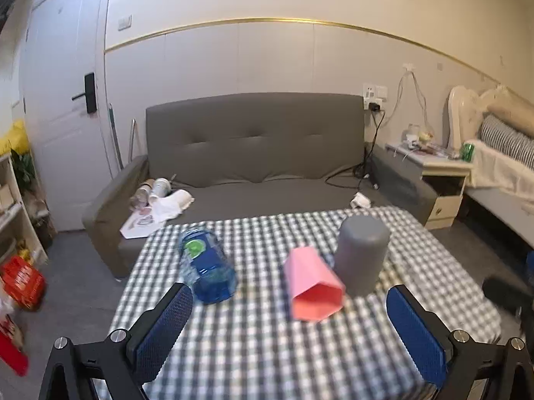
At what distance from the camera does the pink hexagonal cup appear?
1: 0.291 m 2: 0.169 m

1

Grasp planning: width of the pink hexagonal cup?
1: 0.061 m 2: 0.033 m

1

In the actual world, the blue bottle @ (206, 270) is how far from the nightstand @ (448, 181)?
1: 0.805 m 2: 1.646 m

2

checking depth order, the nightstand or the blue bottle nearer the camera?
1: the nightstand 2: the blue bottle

2

